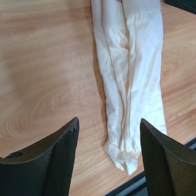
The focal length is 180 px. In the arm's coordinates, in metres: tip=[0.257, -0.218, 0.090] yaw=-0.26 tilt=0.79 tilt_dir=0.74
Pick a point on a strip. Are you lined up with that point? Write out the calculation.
Strip: pixel (133, 81)
Where the gripper would land if lowered straight down: (77, 100)
Offset right in the image ≈ 0.067 m
Offset up in the image ≈ 0.024 m
Image right, in the arm's axes = (cos(yaw), sin(yaw)) = (cos(-0.26), sin(-0.26)) = (0.966, -0.257)
Image up, in the arm's axes = (-sin(yaw), cos(yaw)) = (0.257, 0.966)
Move = offset right · image right + offset up · image up = 0.067 · (0.966, -0.257) + 0.024 · (0.257, 0.966) = (0.071, 0.006) m
New position = tip + move = (0.257, -0.218) + (0.071, 0.006) = (0.328, -0.212) m
Length of the move = √(0.071² + 0.006²) = 0.071 m
Lined up (within 0.02 m)? 0.071 ≥ 0.02, so no
